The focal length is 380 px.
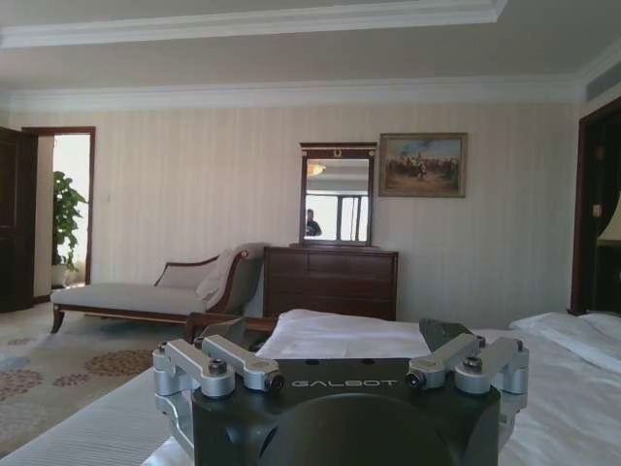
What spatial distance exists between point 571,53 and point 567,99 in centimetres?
51.4

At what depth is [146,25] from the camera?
291.4 cm

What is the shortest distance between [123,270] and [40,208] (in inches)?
52.60

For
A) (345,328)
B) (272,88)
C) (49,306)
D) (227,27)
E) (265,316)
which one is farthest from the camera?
(49,306)

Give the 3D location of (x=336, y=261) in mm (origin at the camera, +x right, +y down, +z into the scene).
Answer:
(212, 205, 3236)

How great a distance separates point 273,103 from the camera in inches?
149.77

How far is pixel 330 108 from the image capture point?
371.5cm

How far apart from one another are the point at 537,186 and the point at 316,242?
6.773 ft

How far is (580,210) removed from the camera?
322.9 centimetres

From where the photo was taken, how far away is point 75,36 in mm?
3018

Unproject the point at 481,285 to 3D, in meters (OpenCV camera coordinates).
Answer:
(1.571, 0.447, 3.498)

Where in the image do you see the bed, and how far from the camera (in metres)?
[572,388], 0.977 metres

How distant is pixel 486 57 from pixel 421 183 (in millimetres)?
1142

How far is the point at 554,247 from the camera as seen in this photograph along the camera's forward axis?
11.127 feet

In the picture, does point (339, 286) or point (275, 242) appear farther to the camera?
point (275, 242)

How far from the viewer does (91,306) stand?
3.383 meters

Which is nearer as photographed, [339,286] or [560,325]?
[560,325]

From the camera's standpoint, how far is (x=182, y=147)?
396.3 centimetres
